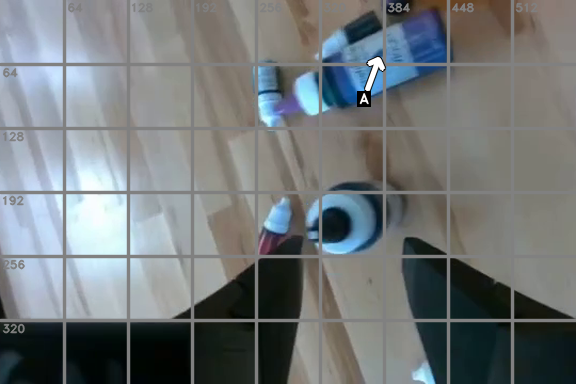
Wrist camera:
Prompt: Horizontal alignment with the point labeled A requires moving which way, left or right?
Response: right

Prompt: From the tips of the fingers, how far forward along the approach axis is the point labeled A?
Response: 11.7 centimeters

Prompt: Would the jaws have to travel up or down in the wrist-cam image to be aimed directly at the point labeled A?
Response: up

